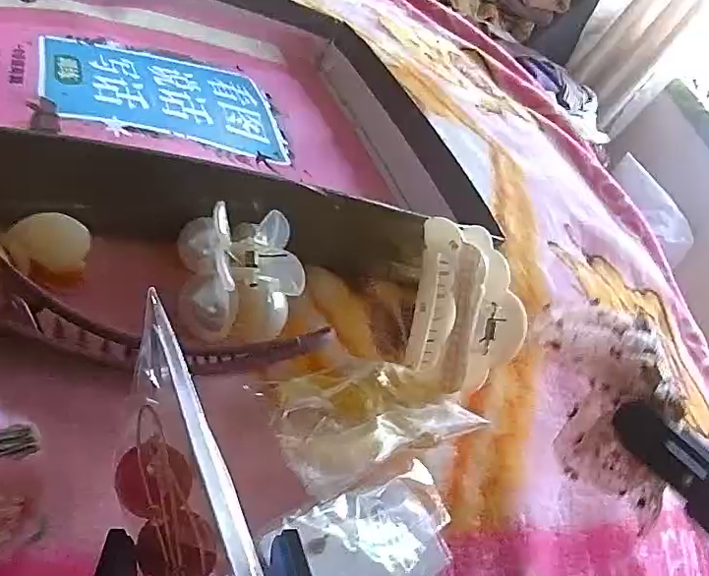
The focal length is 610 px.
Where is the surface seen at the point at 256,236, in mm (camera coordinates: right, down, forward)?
(-32, -18, 202)

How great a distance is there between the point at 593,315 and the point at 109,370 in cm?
17.4

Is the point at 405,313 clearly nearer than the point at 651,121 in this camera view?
Yes

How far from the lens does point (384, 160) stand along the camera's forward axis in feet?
1.158

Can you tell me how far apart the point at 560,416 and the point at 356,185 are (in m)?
0.160

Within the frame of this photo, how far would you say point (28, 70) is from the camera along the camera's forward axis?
231 millimetres

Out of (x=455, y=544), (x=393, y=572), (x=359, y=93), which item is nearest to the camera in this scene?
(x=393, y=572)

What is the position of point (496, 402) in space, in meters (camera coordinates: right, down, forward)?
(0.068, 0.051, 0.277)

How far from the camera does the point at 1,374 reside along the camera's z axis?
14.9 cm

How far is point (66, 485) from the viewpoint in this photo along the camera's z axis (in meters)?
0.142

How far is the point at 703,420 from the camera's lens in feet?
1.541

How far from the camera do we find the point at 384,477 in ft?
0.589

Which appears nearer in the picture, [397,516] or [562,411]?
[397,516]

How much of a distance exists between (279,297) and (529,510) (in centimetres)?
14.6

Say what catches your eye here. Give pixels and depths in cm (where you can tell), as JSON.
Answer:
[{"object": "clear plastic packet", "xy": [202, 466]}, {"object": "open grey box", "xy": [43, 182], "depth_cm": 16.9}, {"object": "dark red headband", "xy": [102, 340], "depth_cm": 17.2}]

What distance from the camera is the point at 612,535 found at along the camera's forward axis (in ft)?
0.910

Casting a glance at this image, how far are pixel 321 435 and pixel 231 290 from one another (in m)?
0.052

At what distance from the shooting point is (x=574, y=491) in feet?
0.906
